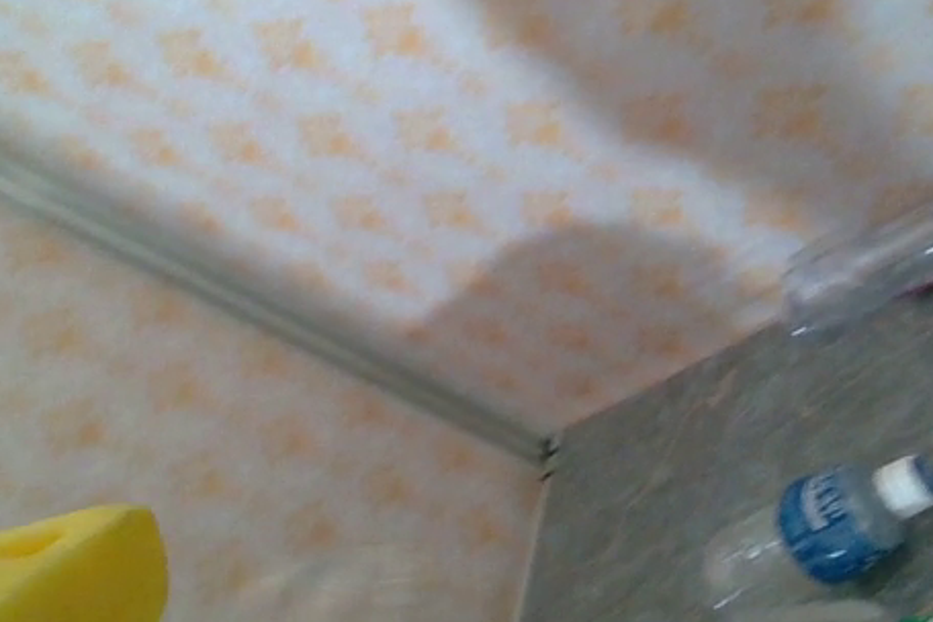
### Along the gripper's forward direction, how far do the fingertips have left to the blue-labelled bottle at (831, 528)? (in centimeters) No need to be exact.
Around 28 cm

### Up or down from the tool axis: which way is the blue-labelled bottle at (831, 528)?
Down

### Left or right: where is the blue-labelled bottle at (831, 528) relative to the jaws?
Right

